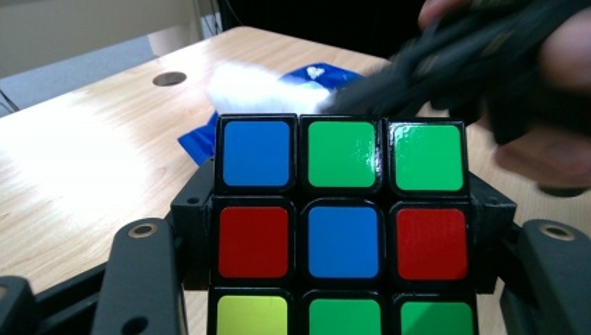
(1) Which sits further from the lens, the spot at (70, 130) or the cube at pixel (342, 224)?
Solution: the spot at (70, 130)
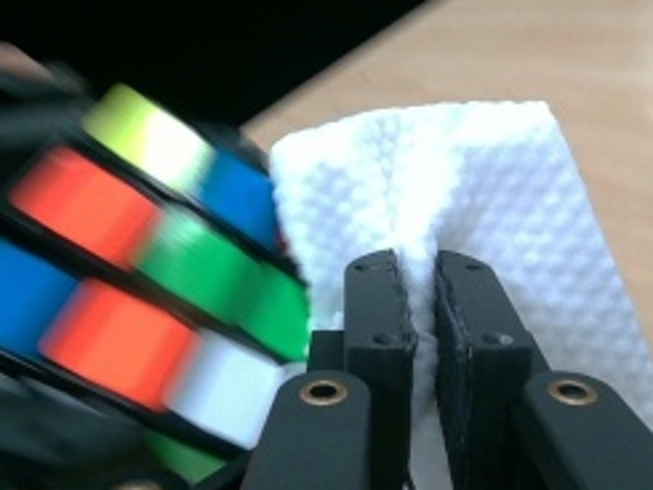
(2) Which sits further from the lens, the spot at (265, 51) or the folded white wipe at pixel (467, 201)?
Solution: the spot at (265, 51)
